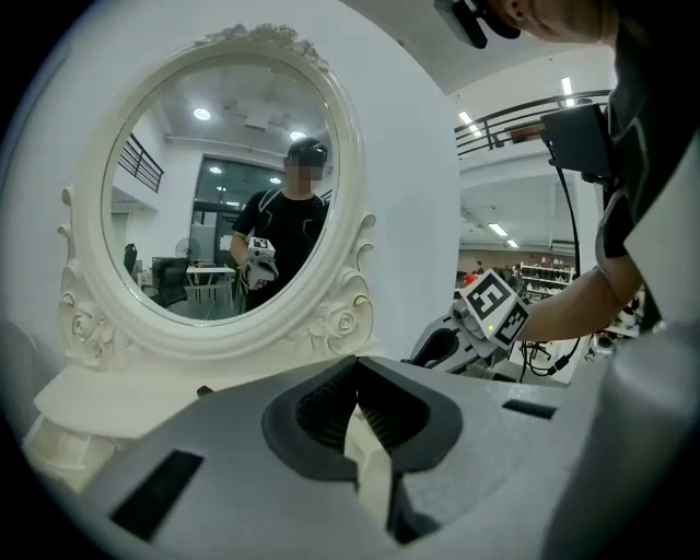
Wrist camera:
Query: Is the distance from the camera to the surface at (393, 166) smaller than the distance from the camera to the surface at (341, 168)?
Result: nope
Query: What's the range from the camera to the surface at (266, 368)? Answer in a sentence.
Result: The distance from the camera to the surface at (266, 368) is 26 cm.
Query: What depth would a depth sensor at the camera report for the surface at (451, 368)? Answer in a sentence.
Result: The surface at (451, 368) lies at roughly 20 cm from the camera.
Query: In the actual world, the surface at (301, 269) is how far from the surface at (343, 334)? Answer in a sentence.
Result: Going straight from the surface at (301, 269) to the surface at (343, 334) covers 15 cm.
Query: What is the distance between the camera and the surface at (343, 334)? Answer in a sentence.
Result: From the viewpoint of this photo, the surface at (343, 334) is 32 cm away.
